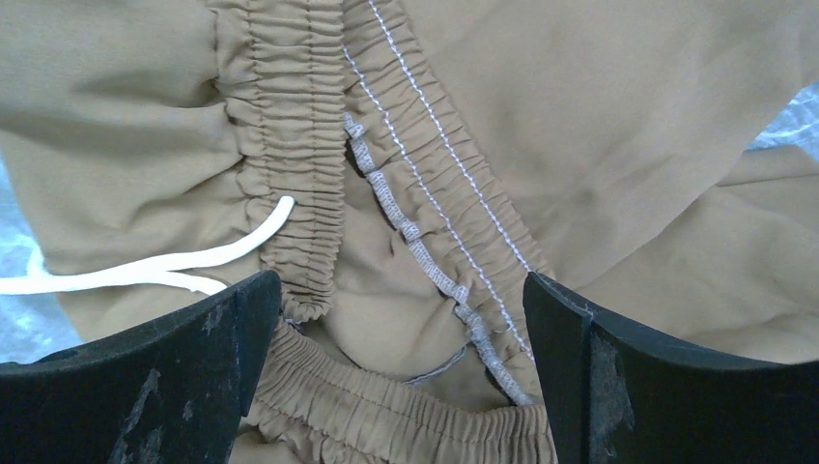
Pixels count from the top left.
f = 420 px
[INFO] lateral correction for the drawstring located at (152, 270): left
